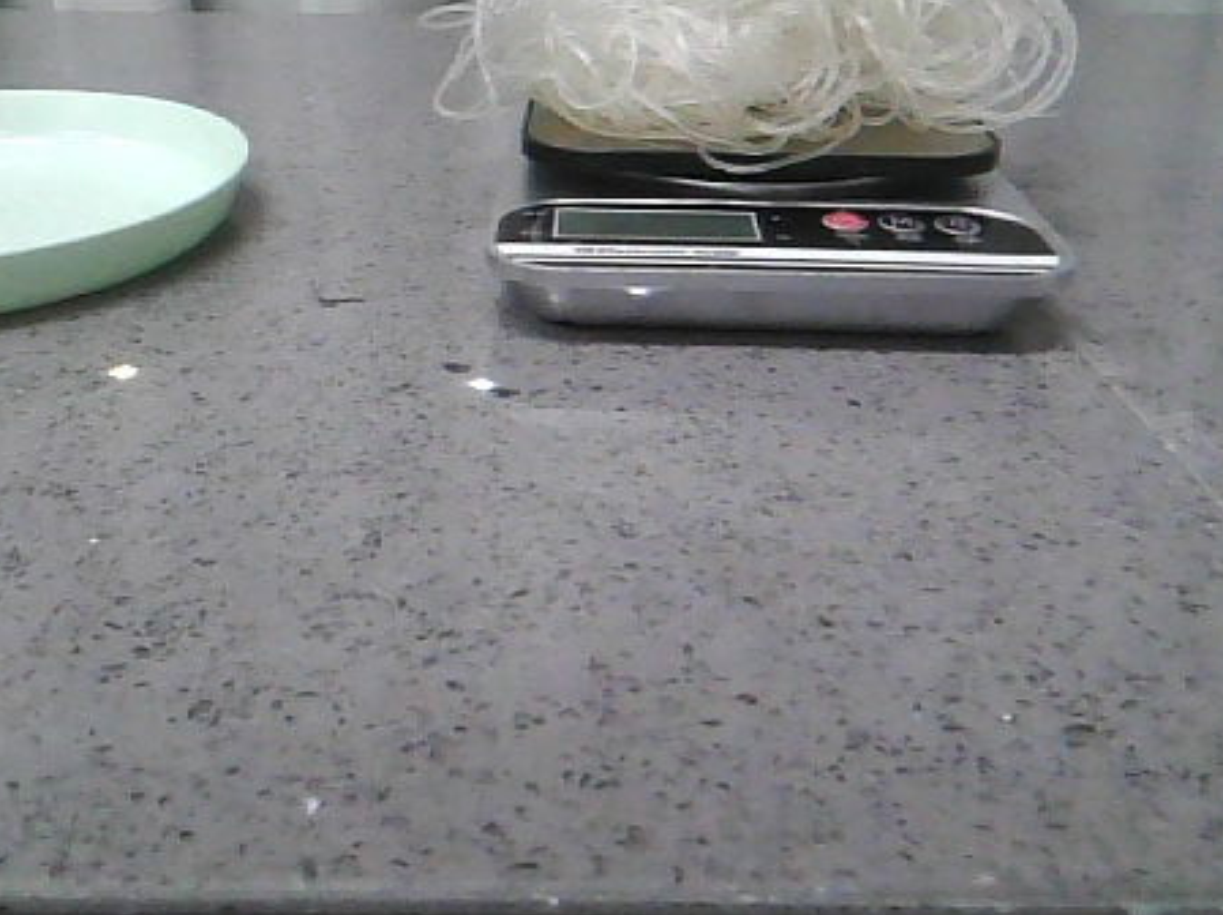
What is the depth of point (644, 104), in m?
0.360
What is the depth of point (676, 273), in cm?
32.6
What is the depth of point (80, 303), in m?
0.357
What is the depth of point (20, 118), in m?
0.492
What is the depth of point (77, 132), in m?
0.489
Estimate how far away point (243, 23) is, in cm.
82.0
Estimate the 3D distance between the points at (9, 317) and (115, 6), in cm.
47.1
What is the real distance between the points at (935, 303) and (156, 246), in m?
0.207
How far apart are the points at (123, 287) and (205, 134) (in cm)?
10.6
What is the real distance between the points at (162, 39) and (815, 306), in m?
0.553
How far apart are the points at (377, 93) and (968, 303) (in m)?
0.531
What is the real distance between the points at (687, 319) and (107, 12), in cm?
54.6
